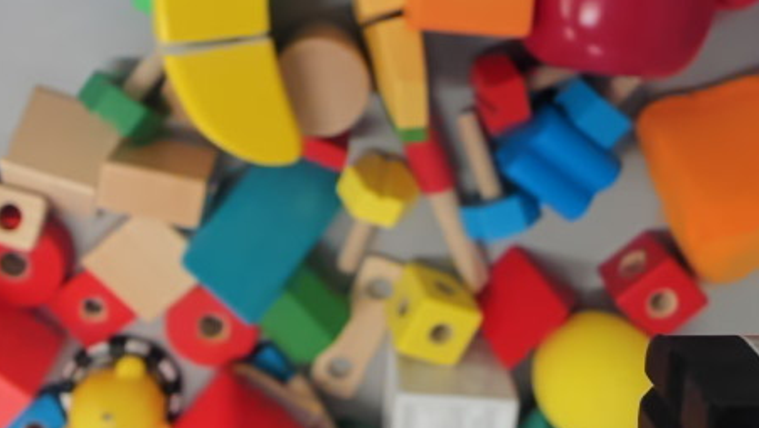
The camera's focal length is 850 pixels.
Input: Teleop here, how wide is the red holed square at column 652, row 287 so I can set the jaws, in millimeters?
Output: The red holed square at column 652, row 287 is roughly 35 millimeters across.
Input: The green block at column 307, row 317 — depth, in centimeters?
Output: The green block at column 307, row 317 sits 39.5 centimeters from the camera.
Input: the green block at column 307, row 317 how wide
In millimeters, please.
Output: The green block at column 307, row 317 has a width of 32 millimeters.
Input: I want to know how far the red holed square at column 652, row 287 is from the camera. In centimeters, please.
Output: The distance from the camera to the red holed square at column 652, row 287 is 39.7 centimeters.
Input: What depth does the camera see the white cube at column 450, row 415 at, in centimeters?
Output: The z-distance from the camera to the white cube at column 450, row 415 is 39.4 centimeters.
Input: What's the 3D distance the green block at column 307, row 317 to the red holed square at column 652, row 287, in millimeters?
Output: The red holed square at column 652, row 287 lies at a distance from the green block at column 307, row 317 of about 160 millimeters.
